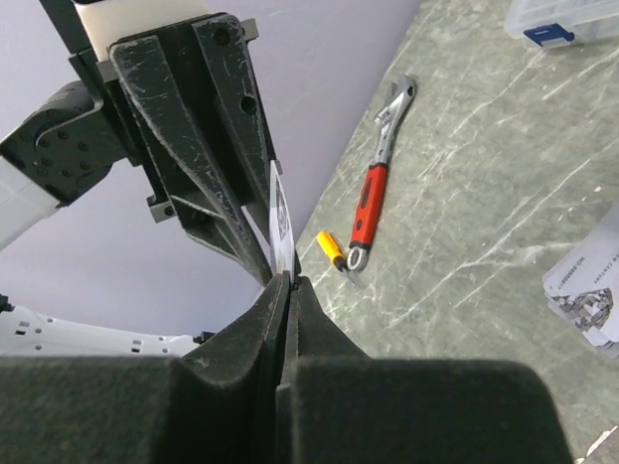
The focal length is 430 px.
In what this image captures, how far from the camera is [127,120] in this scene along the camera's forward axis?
217mm

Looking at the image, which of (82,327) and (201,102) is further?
(82,327)

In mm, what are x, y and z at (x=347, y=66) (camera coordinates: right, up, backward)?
(56, 245, -635)

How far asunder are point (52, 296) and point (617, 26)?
800mm

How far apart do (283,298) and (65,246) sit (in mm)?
673

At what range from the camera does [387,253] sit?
1.564 ft

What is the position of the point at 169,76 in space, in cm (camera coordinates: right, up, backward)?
(-6.3, 7.0, -19.2)

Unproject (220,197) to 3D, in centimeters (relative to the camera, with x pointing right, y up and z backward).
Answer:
(-4.0, 1.5, -19.2)

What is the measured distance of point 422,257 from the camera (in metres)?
0.422

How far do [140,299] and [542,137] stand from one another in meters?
0.662

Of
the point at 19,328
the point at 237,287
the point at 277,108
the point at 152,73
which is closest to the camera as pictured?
the point at 152,73

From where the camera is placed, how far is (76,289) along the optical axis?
0.713 m

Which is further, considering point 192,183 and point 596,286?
point 596,286

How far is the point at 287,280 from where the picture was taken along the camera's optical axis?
0.137 metres

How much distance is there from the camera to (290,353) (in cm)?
8.2

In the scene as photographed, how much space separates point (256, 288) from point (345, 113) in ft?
1.143

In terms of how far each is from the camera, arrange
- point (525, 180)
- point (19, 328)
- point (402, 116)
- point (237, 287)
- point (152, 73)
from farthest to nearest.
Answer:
point (237, 287) > point (402, 116) > point (19, 328) > point (525, 180) > point (152, 73)

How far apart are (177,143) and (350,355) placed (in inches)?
5.74

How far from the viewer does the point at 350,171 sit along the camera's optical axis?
2.063ft

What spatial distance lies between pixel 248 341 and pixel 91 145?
0.242 metres

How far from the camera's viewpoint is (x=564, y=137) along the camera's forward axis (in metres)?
0.318

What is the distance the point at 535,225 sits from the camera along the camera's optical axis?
31.8 cm

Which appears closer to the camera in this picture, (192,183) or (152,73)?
(152,73)
